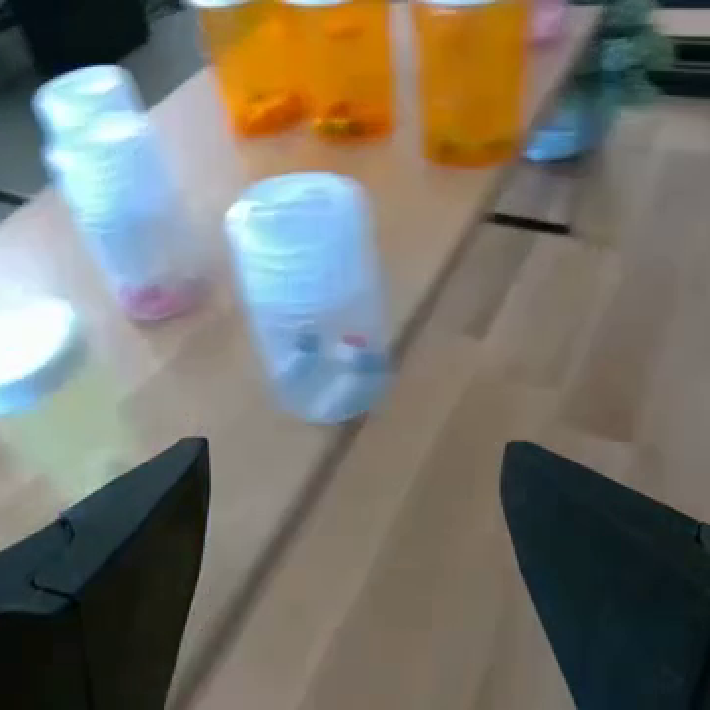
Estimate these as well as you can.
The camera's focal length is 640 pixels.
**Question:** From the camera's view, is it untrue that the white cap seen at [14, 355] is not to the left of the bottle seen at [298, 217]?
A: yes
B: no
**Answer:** A

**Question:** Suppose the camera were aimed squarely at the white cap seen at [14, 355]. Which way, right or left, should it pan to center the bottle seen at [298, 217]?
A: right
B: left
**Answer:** A

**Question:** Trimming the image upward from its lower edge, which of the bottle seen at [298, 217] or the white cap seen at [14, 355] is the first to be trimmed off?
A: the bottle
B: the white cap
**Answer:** B

